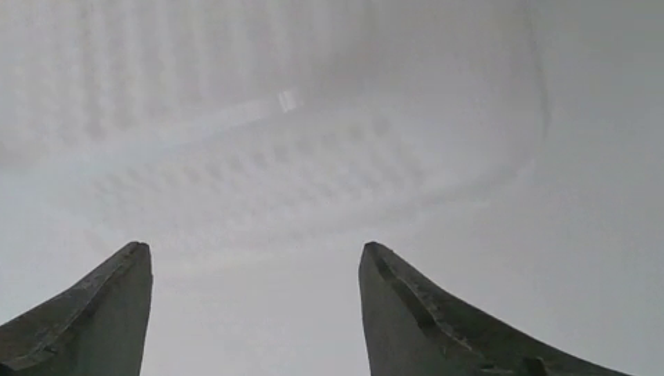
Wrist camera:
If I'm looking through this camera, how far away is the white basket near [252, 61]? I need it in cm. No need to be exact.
21 cm or so.
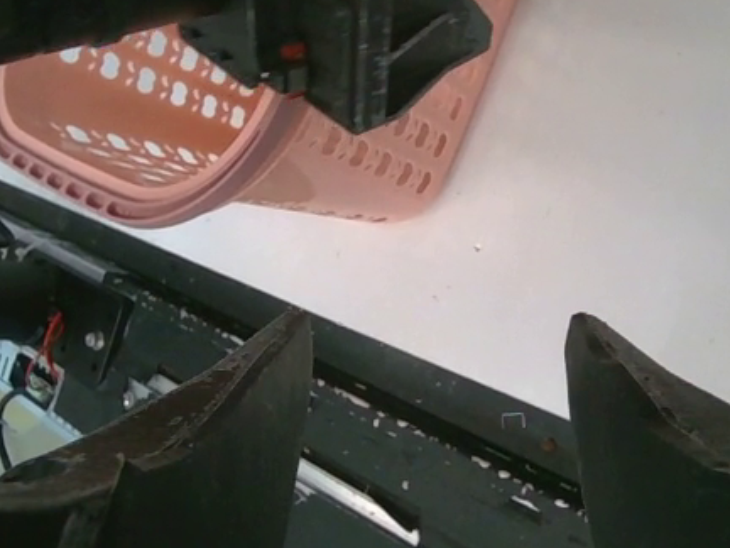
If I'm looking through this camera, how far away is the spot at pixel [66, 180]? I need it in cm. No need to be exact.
32 cm or so.
